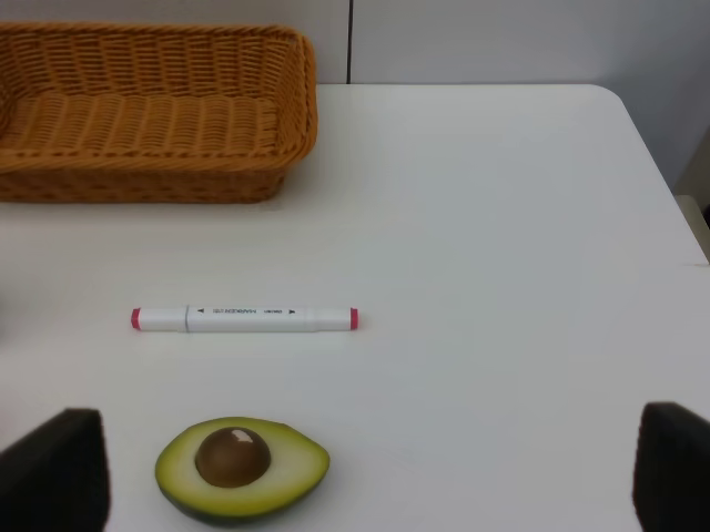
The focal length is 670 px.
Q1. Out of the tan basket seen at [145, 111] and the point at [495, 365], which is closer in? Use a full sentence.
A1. In the comparison between the tan basket seen at [145, 111] and the point at [495, 365], the closer to the camera is the point at [495, 365].

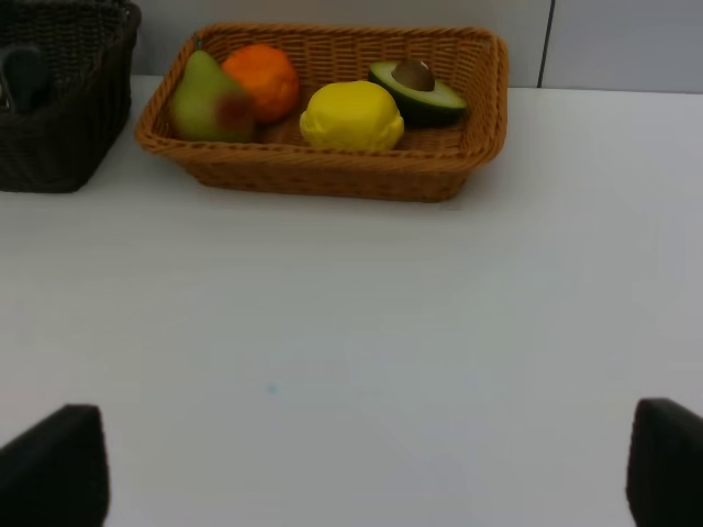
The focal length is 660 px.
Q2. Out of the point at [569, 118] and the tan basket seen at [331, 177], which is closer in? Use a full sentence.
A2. In the comparison between the point at [569, 118] and the tan basket seen at [331, 177], the closer to the camera is the tan basket seen at [331, 177].

